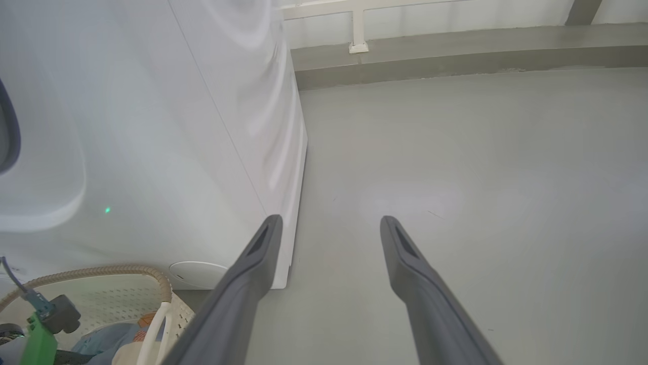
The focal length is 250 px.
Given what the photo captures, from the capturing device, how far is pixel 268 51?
382mm

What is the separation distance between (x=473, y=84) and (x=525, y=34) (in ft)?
1.20

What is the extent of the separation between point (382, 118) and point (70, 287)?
78.9 cm

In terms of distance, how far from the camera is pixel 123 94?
6.44 inches

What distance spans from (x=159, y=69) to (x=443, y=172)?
0.57 m

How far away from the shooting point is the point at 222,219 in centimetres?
26.7

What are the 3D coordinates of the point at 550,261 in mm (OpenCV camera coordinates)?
(388, 102, 410)

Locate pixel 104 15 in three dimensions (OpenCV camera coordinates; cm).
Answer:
(-12.1, -10.3, 13.0)

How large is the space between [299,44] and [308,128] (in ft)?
1.70

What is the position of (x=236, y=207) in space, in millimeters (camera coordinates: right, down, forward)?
(-90, 5, 257)

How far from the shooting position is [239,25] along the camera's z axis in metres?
0.28

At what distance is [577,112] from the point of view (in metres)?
0.66

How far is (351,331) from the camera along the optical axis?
38.2 centimetres

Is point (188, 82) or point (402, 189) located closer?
point (188, 82)

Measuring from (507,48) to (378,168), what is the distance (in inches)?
27.77

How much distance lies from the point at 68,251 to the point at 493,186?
76.0cm

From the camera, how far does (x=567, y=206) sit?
18.72 inches

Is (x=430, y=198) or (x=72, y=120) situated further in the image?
(x=430, y=198)

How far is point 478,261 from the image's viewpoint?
16.82 inches

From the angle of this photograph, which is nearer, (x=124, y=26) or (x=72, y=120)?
(x=124, y=26)

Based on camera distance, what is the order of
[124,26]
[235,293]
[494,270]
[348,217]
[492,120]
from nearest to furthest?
1. [235,293]
2. [124,26]
3. [494,270]
4. [348,217]
5. [492,120]

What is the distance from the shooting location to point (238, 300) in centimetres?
6.7

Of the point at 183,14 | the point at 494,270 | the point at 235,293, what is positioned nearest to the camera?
the point at 235,293
